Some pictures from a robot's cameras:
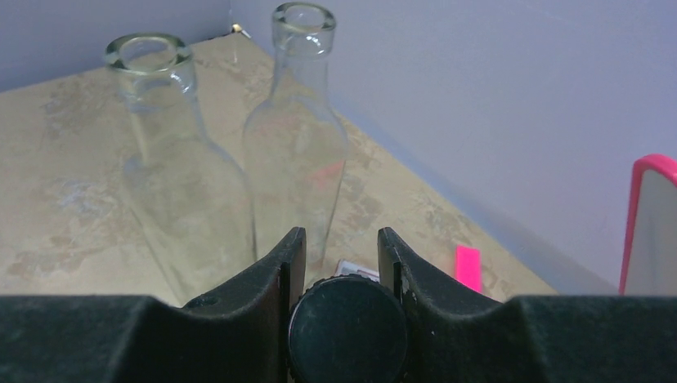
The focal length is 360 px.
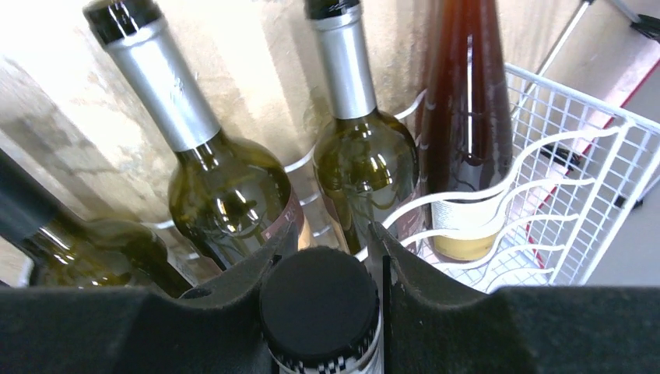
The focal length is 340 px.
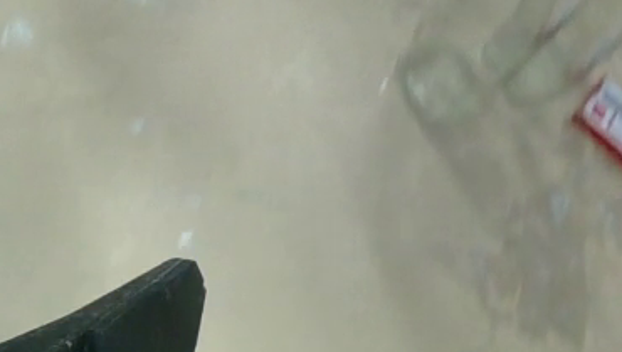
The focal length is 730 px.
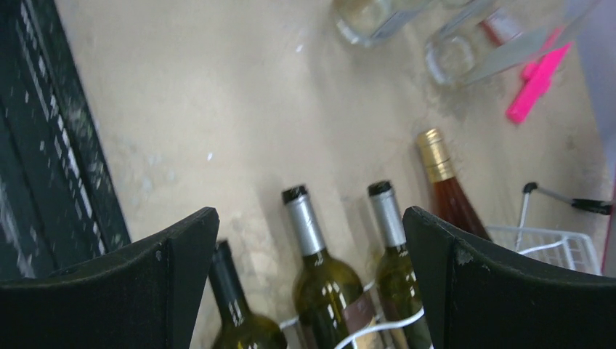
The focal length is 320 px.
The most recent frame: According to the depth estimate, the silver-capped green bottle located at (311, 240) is 312 mm from the camera.
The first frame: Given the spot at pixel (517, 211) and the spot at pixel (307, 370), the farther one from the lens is the spot at pixel (517, 211).
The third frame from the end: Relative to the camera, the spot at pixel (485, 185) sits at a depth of 262 mm.
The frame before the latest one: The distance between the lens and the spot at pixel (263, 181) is 437 mm.
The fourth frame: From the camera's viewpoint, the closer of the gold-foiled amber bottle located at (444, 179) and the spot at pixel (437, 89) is the gold-foiled amber bottle located at (444, 179).
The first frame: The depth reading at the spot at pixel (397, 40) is 412 mm.
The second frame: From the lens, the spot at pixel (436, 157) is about 269 mm away.
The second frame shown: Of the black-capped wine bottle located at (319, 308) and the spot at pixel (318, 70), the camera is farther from the spot at pixel (318, 70).
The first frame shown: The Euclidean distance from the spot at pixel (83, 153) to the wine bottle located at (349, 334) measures 459 mm.
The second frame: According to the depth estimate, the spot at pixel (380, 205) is 228 mm from the camera.
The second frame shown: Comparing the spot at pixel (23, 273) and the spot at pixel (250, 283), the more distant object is the spot at pixel (23, 273).
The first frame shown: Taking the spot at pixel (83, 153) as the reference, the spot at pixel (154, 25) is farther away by 171 mm.
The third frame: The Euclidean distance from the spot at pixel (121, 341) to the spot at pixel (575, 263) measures 391 mm.
